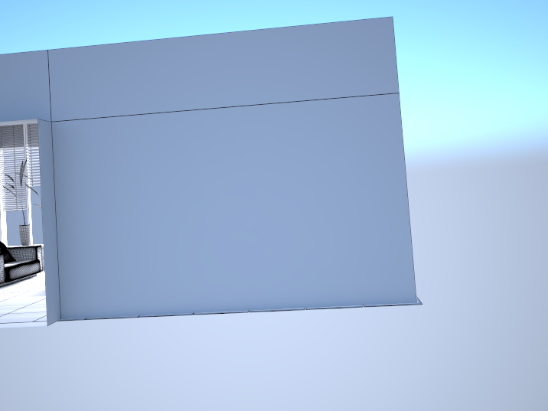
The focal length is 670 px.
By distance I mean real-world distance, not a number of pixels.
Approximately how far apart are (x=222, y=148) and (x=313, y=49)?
1476 mm

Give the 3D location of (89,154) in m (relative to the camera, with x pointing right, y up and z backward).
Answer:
(-2.08, 0.57, -7.52)

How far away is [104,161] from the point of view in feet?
24.6

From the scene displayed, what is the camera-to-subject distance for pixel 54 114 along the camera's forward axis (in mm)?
7539

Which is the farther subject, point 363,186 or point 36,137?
point 36,137

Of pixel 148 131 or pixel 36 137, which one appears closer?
pixel 148 131

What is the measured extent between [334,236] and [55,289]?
3.13 m

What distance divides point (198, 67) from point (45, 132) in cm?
185

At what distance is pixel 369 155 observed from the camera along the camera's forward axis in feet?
23.8

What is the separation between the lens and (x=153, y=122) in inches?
293

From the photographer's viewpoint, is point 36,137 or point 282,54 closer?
point 282,54

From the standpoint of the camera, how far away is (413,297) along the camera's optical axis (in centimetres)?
726

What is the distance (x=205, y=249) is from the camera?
744 centimetres

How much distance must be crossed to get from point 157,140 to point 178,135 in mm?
250

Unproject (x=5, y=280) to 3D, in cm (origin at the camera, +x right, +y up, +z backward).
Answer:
(-433, -121, -1088)

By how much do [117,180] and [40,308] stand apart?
215 cm

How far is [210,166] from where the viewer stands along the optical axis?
7400 millimetres

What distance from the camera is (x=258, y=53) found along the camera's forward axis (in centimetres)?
731

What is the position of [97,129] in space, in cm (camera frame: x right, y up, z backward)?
(-199, 85, -750)

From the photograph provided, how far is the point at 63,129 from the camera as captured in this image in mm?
7534

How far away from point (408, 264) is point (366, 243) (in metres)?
0.48
